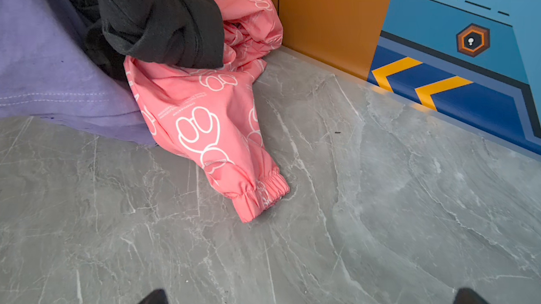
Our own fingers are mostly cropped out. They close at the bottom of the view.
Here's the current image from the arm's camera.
Looking at the image, how far left or right of the fingertips is the cloth @ (198, 108)? A rough figure will do. Best guess: 5 inches left.
How far forward must the end effector still travel before its fingertips draw level with the cloth @ (198, 108)? A rough figure will do. Approximately 9 inches.
